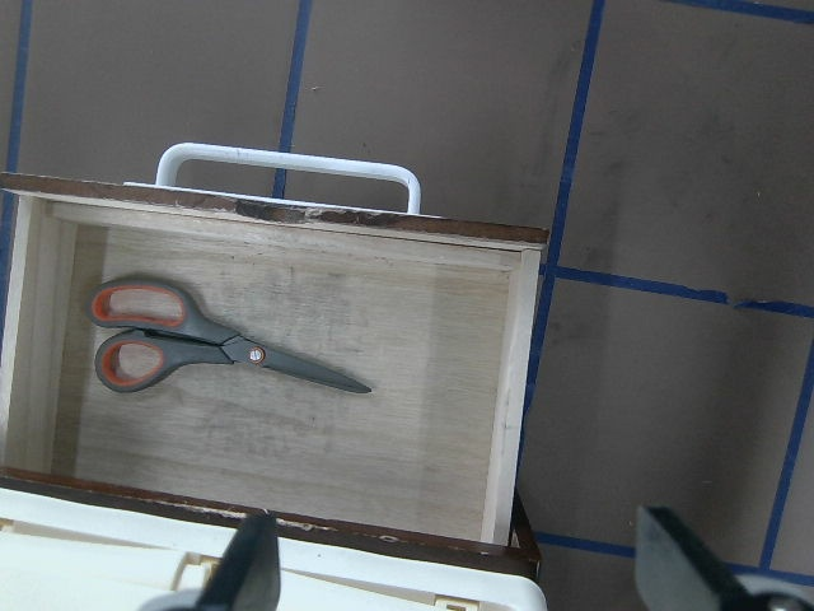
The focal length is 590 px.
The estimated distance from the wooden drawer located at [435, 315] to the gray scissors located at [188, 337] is 167 mm.
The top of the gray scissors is 134 mm above the floor.
